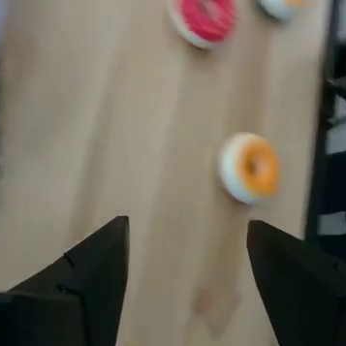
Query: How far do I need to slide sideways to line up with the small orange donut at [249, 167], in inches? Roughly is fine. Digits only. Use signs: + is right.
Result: 2
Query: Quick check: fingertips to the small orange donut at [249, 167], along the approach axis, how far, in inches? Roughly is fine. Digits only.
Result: 4
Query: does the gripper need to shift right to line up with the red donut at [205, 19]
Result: Yes.
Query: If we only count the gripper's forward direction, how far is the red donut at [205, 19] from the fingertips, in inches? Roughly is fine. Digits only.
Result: 5
